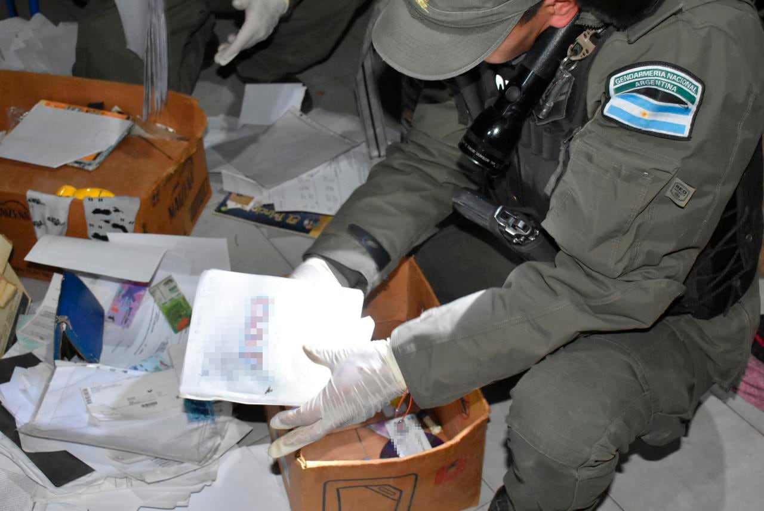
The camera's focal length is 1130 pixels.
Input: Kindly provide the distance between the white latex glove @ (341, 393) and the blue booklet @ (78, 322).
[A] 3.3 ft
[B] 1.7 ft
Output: B
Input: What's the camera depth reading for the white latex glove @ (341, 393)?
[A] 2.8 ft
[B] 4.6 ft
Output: B
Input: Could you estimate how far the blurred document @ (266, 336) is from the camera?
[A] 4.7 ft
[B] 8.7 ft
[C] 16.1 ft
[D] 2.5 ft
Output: A
